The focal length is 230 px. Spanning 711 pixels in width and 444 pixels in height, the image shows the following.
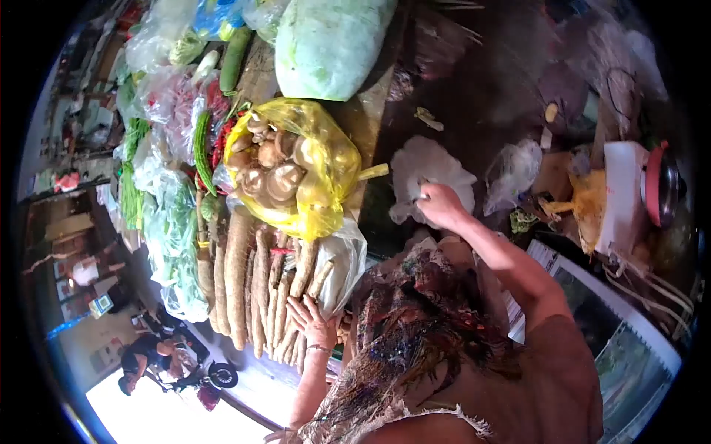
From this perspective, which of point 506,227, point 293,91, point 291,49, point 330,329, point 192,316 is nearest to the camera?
point 291,49

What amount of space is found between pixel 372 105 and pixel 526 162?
906mm

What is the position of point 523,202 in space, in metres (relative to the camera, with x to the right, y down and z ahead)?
(0.778, -0.099, 0.913)

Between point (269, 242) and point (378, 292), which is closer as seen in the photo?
point (269, 242)

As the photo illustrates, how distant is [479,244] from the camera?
34.0 centimetres

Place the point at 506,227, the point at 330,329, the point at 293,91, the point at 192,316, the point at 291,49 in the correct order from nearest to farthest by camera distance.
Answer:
the point at 291,49 → the point at 293,91 → the point at 330,329 → the point at 192,316 → the point at 506,227

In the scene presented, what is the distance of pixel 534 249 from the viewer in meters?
0.843

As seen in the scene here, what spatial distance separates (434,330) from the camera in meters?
0.272

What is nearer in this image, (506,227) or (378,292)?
(378,292)

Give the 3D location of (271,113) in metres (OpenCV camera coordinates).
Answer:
(-0.169, -0.199, 0.355)

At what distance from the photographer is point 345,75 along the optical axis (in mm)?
313

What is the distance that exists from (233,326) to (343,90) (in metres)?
0.704

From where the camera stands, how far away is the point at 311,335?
50.6 centimetres

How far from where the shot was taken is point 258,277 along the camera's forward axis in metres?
0.528

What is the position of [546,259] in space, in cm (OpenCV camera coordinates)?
(79.1, 16.0, 74.6)

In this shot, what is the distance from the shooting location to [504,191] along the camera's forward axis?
955 millimetres

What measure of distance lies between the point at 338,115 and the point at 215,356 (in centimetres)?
299.7

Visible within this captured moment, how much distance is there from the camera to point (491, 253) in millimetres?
328

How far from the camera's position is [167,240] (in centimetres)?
57.2

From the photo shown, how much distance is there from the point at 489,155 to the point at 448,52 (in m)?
0.529

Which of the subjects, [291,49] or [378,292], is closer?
[291,49]

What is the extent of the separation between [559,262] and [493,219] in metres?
0.413

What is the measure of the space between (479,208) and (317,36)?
3.385ft
